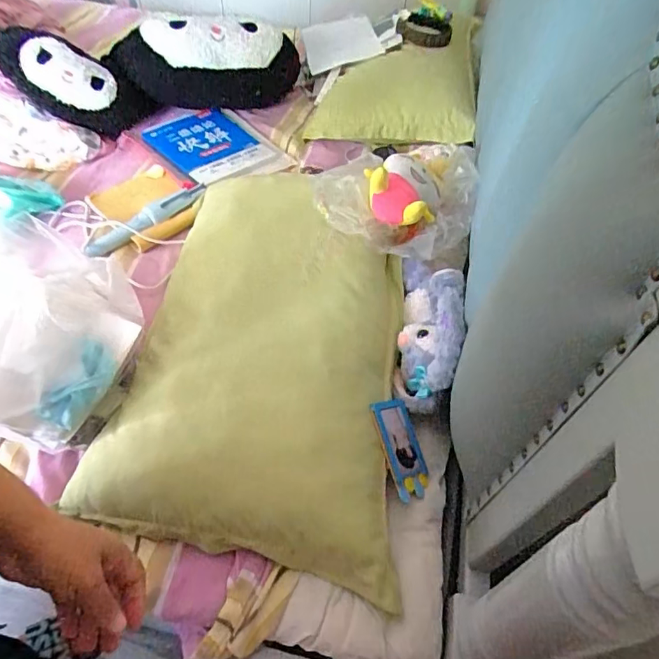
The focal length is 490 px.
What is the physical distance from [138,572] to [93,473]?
0.22m

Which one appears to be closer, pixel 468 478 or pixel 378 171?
pixel 468 478

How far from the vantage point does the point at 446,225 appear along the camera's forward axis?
78.7 cm

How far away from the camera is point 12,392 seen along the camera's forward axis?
1.935ft

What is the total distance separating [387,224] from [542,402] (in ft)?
1.24

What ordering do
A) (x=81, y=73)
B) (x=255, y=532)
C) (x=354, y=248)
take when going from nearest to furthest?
(x=255, y=532)
(x=354, y=248)
(x=81, y=73)

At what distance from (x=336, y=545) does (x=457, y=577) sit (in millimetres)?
156

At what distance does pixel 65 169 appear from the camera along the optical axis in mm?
1128

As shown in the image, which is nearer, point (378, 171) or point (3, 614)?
point (378, 171)

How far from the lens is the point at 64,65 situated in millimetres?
1168

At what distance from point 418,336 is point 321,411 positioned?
6.74 inches

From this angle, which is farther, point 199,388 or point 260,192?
point 260,192

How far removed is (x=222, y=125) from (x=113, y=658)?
1.15m

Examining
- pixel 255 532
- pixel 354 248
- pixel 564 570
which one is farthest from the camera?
pixel 354 248

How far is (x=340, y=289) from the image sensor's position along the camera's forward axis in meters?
0.71

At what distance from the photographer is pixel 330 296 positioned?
0.70 metres

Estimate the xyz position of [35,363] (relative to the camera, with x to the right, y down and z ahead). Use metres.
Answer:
(-0.347, 0.040, 0.584)

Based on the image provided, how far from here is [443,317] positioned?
23.04 inches

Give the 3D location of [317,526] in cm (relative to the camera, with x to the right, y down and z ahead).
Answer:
(-1.3, 22.3, 56.0)

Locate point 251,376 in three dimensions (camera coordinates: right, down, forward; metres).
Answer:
(-0.102, 0.062, 0.648)

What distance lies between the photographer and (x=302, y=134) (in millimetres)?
1170

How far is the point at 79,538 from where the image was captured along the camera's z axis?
1.253 ft

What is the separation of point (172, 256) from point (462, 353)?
1.800 ft
